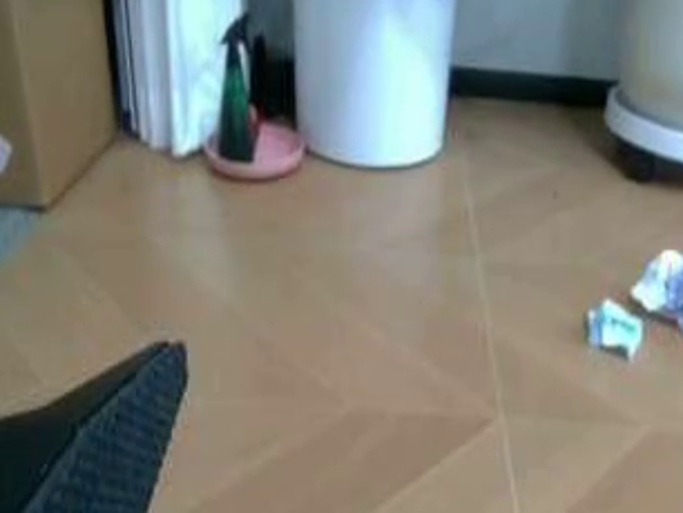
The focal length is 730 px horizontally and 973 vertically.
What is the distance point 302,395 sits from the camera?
3.135ft

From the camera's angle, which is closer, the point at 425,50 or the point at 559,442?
the point at 559,442

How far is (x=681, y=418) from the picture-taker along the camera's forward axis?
3.045ft

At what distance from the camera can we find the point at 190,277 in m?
1.19

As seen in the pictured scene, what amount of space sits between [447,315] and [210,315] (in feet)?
1.18

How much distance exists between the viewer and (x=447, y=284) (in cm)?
119.6

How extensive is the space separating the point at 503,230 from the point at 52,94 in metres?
0.84

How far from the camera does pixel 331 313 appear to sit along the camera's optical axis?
3.670 ft

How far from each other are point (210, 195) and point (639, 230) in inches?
33.00

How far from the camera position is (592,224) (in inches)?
55.42

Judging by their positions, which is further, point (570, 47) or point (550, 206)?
point (570, 47)

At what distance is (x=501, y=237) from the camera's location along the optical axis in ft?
4.42

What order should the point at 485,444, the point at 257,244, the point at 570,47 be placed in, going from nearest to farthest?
the point at 485,444, the point at 257,244, the point at 570,47

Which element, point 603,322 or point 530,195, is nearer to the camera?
point 603,322

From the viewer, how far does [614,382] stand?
0.99m

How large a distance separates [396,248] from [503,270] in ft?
0.63

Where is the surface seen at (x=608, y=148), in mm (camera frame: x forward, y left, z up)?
(1753, -658, 199)

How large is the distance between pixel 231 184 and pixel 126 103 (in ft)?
1.01

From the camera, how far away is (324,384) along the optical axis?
38.37 inches

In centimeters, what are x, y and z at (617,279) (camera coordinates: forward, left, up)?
(123.3, -48.5, -3.0)

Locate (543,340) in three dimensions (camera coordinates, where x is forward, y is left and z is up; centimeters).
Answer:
(107.3, -30.8, -9.6)

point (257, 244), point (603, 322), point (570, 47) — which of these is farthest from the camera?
point (570, 47)

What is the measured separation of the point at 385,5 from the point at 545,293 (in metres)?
0.57
